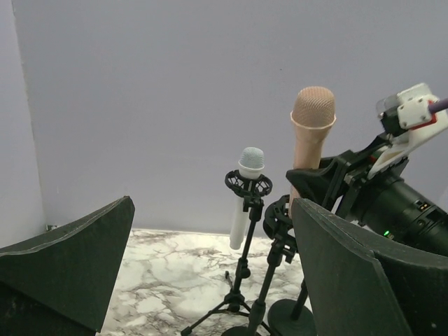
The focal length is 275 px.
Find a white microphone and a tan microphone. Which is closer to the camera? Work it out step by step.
White microphone: at (239, 220), depth ≈ 56.4 cm
Tan microphone: at (312, 136), depth ≈ 30.4 cm
Depths: 30.4 < 56.4
Closer: tan microphone
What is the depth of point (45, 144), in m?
0.671
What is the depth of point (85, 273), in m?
0.099
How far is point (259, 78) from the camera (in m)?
0.660
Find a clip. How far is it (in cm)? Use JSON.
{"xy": [276, 218], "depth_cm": 43.0}
